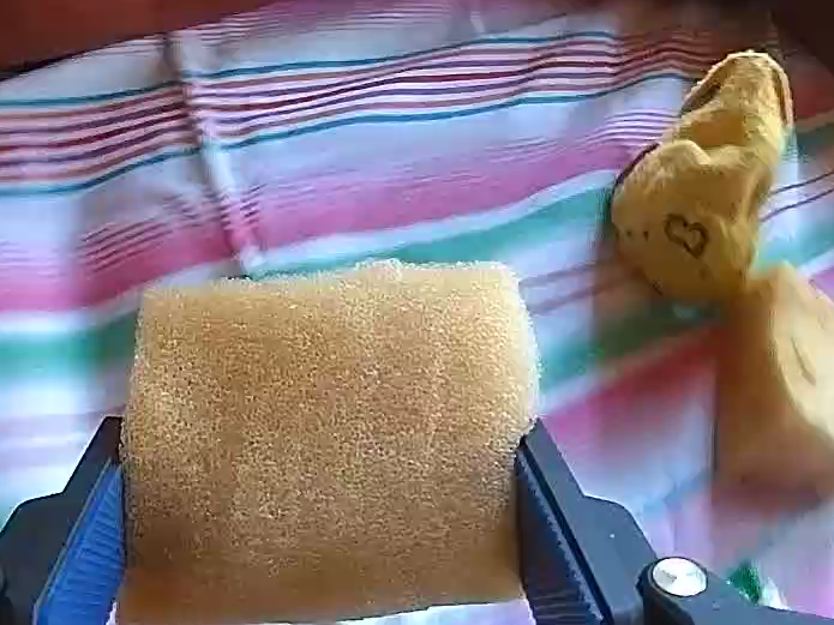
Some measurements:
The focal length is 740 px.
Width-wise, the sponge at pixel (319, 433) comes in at 2.4 inches.
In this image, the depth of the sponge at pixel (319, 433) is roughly 4.3 inches.
